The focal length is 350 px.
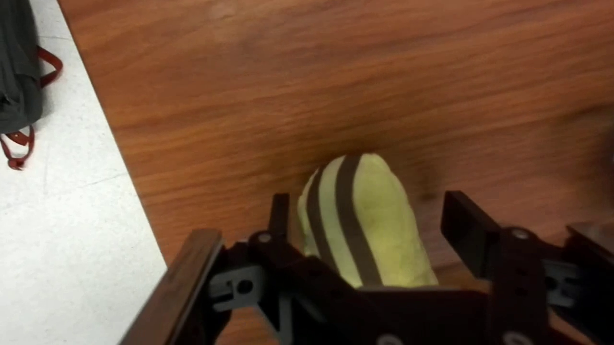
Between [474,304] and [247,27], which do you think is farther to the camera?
[247,27]

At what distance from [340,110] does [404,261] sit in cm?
7.8

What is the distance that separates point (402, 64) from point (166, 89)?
0.373 feet

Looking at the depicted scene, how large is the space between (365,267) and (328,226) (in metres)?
0.022

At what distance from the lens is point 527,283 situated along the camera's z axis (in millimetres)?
89

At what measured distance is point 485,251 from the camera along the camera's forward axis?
13.4cm

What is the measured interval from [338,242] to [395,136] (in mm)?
67

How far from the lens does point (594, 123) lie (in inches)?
6.75

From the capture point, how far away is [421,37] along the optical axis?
0.161m

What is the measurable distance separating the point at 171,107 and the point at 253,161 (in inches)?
1.88

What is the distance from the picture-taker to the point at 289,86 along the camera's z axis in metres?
0.170

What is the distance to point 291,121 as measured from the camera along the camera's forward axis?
0.575 ft

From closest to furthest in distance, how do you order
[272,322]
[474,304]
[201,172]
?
1. [474,304]
2. [272,322]
3. [201,172]

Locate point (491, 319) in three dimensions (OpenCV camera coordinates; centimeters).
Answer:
(4.0, 3.2, 7.7)

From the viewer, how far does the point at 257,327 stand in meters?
0.217

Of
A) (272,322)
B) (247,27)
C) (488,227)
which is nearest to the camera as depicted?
(272,322)

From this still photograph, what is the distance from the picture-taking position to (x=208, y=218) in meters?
0.193

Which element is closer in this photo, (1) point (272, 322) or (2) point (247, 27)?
(1) point (272, 322)

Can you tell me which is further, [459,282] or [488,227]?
[459,282]

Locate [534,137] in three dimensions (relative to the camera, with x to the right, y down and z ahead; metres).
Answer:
(0.112, -0.018, 0.174)

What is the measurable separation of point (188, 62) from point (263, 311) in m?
0.118

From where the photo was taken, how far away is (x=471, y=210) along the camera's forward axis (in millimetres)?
146

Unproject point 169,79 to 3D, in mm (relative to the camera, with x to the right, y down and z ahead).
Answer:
(-67, -46, 169)
